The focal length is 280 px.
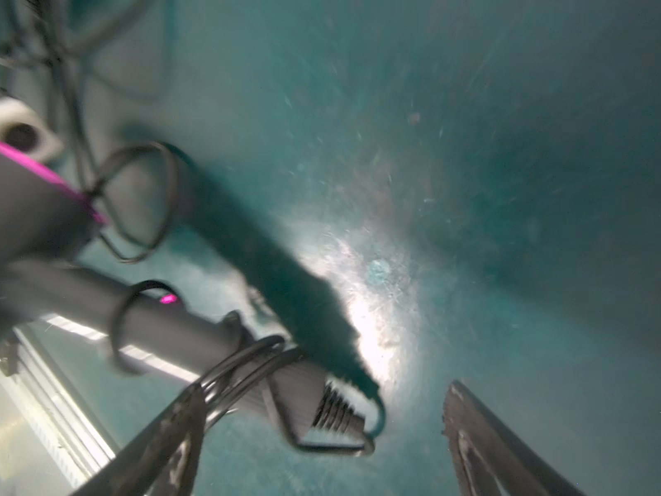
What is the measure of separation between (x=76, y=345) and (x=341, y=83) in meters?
0.39

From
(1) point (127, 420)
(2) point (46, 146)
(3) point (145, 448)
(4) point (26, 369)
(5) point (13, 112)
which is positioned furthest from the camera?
(4) point (26, 369)

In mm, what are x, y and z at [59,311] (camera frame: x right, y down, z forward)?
(-131, 28, 130)

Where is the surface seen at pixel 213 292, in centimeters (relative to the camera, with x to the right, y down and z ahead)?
(-8.9, 3.1, 20.7)

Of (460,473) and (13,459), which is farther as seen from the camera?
(13,459)

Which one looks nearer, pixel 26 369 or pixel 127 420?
pixel 127 420

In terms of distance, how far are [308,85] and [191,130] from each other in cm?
9.5

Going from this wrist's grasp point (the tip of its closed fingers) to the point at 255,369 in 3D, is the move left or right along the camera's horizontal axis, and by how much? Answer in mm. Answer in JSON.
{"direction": "left", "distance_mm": 33}

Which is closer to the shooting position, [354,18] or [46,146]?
[354,18]

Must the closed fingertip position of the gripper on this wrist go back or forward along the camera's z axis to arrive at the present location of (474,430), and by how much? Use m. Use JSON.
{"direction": "back", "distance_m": 0.017}

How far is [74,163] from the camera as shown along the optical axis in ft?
0.84

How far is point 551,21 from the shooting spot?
0.364 ft

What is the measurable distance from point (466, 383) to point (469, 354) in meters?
0.01

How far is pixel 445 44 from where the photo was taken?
4.95 inches

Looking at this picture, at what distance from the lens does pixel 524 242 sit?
0.13m

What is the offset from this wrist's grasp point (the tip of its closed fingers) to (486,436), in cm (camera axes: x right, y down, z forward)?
(4.3, -0.3, -2.2)

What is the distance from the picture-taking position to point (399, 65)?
134 millimetres

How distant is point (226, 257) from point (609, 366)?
209 millimetres

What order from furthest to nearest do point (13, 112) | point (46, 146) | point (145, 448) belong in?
point (46, 146)
point (13, 112)
point (145, 448)

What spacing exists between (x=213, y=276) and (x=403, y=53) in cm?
17.6

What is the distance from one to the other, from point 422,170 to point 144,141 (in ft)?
0.69

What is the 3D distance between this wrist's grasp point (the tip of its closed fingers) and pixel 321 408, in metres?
0.05

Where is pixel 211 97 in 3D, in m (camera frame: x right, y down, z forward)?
(-0.080, -0.094, 0.181)

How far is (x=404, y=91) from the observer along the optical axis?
0.443 ft

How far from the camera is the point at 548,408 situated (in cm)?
13.3

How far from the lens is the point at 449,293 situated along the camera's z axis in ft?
0.47

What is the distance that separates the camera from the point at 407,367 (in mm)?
157
